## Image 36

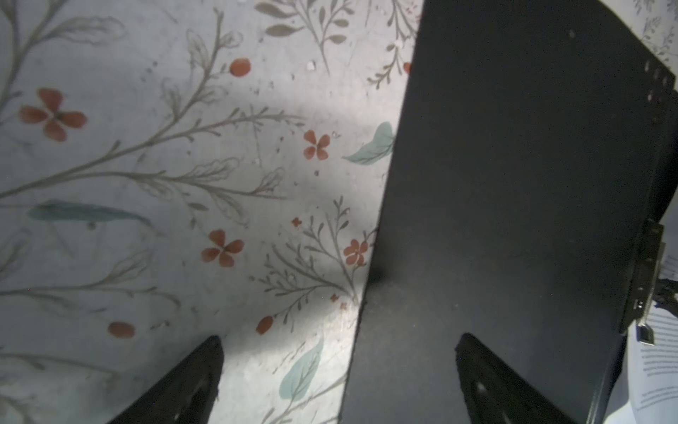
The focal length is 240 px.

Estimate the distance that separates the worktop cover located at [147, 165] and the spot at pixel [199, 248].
It comes to 3.3 cm.
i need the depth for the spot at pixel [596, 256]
It's about 19.0 cm away.
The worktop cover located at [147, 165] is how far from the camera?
Maybe 8.5 cm.
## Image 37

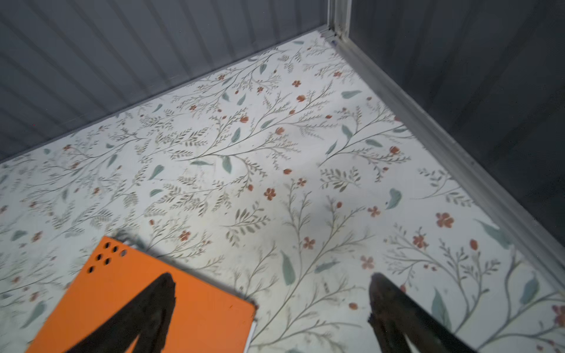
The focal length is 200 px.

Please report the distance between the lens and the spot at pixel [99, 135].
That's 43.6 cm.
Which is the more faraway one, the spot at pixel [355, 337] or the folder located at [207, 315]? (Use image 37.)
Looks like the folder located at [207, 315].
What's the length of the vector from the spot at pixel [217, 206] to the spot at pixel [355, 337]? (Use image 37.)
I get 20.8 cm.
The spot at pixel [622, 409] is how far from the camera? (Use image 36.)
23.6 cm.
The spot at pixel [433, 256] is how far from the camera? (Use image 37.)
Its depth is about 19.7 cm.
